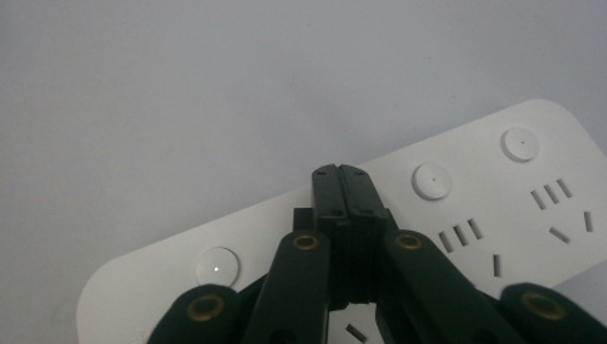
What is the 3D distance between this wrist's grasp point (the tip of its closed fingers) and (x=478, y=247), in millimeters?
59

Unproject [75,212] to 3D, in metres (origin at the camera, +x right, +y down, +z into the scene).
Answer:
(-0.102, 0.018, 0.138)

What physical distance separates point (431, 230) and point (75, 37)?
20.3cm

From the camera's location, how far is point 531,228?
0.381 ft

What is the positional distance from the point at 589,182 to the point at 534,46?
4.10 inches

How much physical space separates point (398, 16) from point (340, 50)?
46mm

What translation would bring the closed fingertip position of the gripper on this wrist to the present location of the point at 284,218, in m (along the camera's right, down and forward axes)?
(-0.016, 0.010, 0.000)

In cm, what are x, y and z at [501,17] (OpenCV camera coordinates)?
(12.3, -9.5, 19.1)

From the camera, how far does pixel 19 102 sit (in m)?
0.15

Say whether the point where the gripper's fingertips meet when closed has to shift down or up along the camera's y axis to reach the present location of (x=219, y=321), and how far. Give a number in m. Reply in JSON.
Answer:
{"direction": "down", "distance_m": 0.018}

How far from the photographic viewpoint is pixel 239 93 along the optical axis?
16.3cm

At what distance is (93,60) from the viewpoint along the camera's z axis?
0.539 feet

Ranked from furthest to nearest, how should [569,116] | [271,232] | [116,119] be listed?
[116,119] > [569,116] > [271,232]

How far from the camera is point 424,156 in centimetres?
12.3

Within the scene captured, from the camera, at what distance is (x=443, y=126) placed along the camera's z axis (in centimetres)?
16.4

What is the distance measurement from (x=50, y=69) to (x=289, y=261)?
0.18 m

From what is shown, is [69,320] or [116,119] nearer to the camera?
[69,320]

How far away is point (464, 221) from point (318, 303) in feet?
0.28

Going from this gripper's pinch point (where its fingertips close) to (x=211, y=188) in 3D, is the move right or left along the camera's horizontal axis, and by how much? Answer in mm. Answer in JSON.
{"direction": "left", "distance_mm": 52}

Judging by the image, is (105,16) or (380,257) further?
(105,16)

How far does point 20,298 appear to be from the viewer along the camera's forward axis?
0.13m

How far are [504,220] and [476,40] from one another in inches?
4.74

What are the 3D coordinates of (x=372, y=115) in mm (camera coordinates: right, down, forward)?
(37, -29, 163)

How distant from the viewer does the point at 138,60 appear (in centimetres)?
16.6

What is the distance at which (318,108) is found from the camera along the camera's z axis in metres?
0.16

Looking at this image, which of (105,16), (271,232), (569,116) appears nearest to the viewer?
(271,232)

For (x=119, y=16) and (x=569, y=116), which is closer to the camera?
(x=569, y=116)
